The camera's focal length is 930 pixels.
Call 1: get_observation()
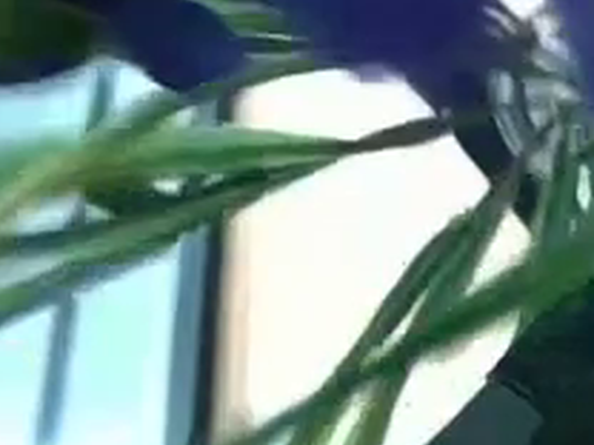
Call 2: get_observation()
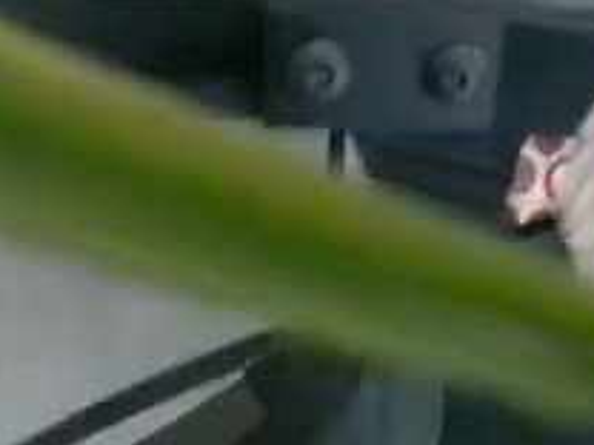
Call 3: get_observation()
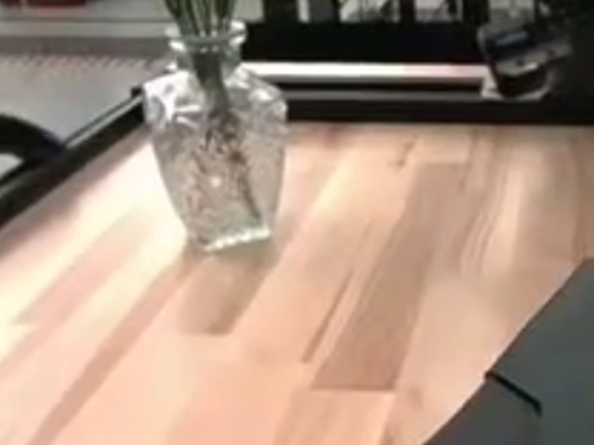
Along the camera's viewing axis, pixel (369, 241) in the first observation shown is 46.0 centimeters out.
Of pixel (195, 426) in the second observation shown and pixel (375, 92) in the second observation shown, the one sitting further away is pixel (375, 92) in the second observation shown.
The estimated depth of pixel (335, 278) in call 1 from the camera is 46.7 centimeters.
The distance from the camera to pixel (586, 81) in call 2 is 14.1 centimeters.
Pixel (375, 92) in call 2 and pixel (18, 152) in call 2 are 9.0 centimeters apart.
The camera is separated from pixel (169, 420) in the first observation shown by 49.4 centimeters.
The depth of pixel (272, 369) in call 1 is 47.1 centimeters.
